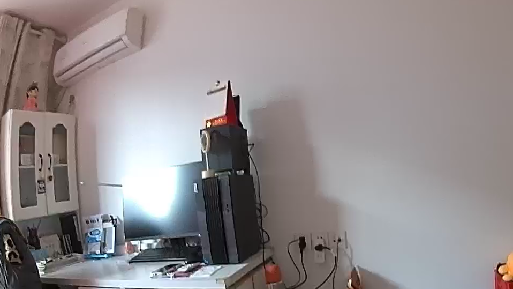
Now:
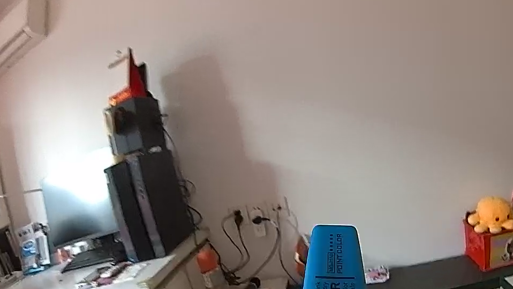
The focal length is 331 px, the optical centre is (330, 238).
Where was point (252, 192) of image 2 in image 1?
[317, 223]
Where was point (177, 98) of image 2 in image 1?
[262, 131]
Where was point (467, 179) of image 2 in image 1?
[501, 234]
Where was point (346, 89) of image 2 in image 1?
[407, 146]
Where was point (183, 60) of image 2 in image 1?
[270, 99]
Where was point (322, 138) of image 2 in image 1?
[383, 185]
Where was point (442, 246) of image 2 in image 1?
out of view
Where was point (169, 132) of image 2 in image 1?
[253, 160]
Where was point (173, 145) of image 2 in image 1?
[255, 171]
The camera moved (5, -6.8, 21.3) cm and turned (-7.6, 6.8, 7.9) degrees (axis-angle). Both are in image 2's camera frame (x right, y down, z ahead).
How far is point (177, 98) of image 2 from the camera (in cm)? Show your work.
In image 1: (262, 131)
Lens distortion: too large to triangulate
Estimated depth ≈ 118.9 cm
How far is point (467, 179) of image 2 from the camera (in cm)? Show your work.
In image 1: (501, 234)
Lens distortion: too large to triangulate
Estimated depth ≈ 129.1 cm
